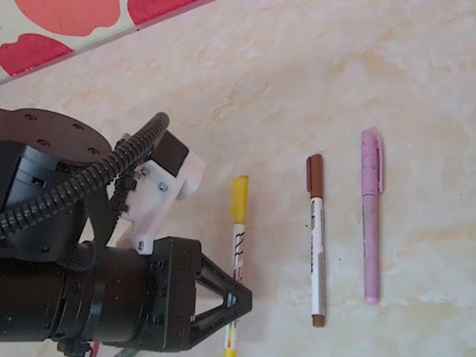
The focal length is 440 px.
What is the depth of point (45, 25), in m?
0.761
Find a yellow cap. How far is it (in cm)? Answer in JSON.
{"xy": [240, 183], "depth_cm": 43.5}
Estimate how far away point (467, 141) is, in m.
0.350
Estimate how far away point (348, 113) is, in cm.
42.0
